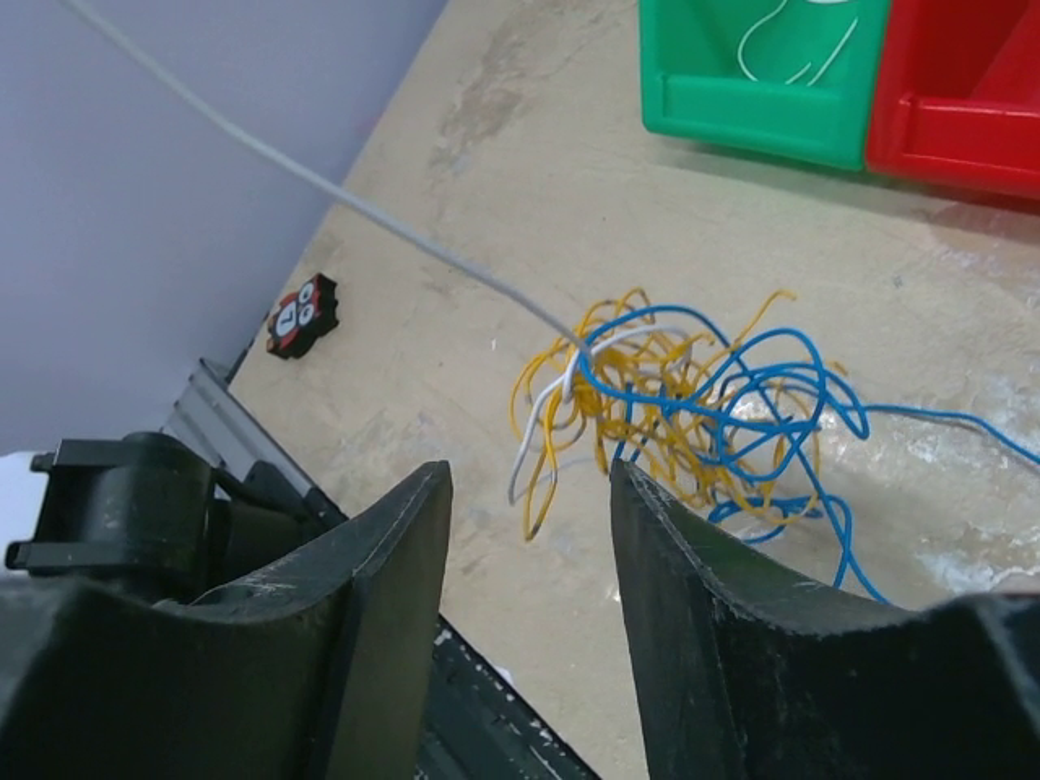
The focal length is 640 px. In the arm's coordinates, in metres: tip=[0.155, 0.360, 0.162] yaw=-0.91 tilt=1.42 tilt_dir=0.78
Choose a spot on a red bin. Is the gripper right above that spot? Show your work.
Red bin: at (954, 121)
Where the gripper would land: (755, 587)
Offset right in the image ~ 0.114 m
Offset up in the image ~ 0.137 m
Image right, in the arm's axes = (cos(yaw), sin(yaw)) = (cos(-0.91), sin(-0.91)) = (0.614, -0.790)
Image up, in the arm's axes = (-sin(yaw), cos(yaw)) = (0.790, 0.614)
Move = offset right * image right + offset up * image up = 0.114 * (0.614, -0.790) + 0.137 * (0.790, 0.614) = (0.178, -0.006) m
New position = tip + move = (0.155, 0.360) + (0.178, -0.006) = (0.333, 0.354) m
Distance to move = sqrt(0.178**2 + (-0.006)**2) = 0.178 m
Lined up (within 0.02 m)? 0.178 >= 0.02, so no
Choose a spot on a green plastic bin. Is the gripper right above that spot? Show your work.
Green plastic bin: at (699, 96)
Where the gripper would land: (755, 587)
Offset right in the image ~ 0.030 m (measured in the arm's xy plane; from this camera angle, the point appears left of the landing spot)
Offset up in the image ~ 0.215 m
Image right, in the arm's axes = (cos(yaw), sin(yaw)) = (cos(-0.91), sin(-0.91)) = (0.614, -0.790)
Image up, in the arm's axes = (-sin(yaw), cos(yaw)) = (0.790, 0.614)
Move = offset right * image right + offset up * image up = 0.030 * (0.614, -0.790) + 0.215 * (0.790, 0.614) = (0.188, 0.108) m
New position = tip + move = (0.155, 0.360) + (0.188, 0.108) = (0.343, 0.468) m
Distance to move = sqrt(0.188**2 + 0.108**2) = 0.217 m
Lined up (within 0.02 m)? 0.217 >= 0.02, so no
